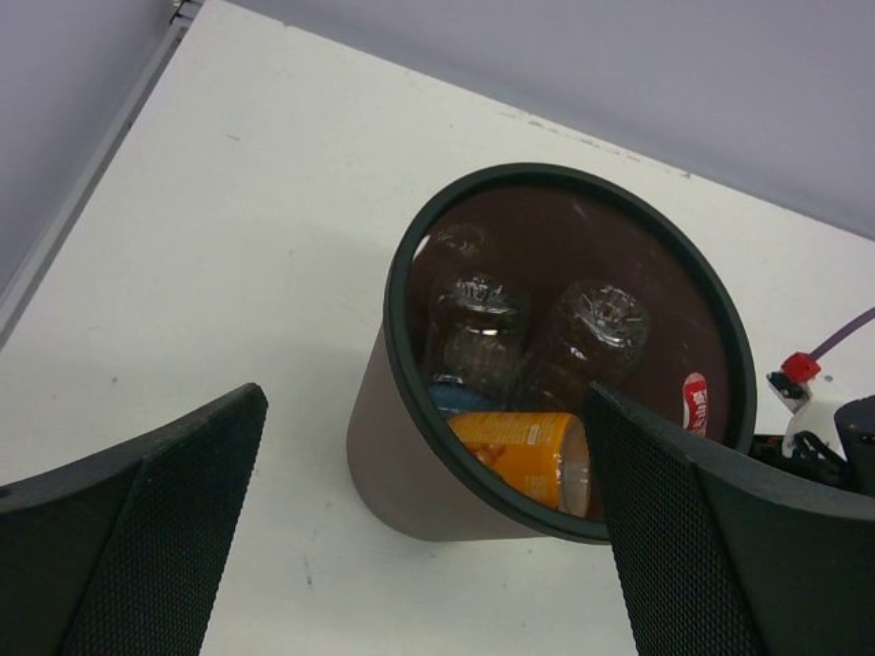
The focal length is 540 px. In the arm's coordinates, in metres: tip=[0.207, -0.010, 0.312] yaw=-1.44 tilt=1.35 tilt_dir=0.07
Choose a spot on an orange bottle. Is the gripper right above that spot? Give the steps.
Orange bottle: at (527, 451)
Where the gripper would land: (314, 546)
Gap right in the picture ≈ 0.087 m
Gap up in the picture ≈ 0.029 m
Picture right, in the arm's axes = (cos(yaw), sin(yaw)) = (cos(-1.44), sin(-1.44)) = (0.130, -0.991)
Picture up, in the arm's axes = (-sin(yaw), cos(yaw)) = (0.991, 0.130)
Move = gap right × picture right + gap up × picture up = 0.087 × (0.130, -0.991) + 0.029 × (0.991, 0.130) = (0.040, -0.082) m
Target = tip + move = (0.207, -0.010) + (0.040, -0.082) = (0.247, -0.092) m
Distance to move = √(0.040² + (-0.082)²) = 0.091 m
Lined up (within 0.02 m)? 0.091 ≥ 0.02, so no
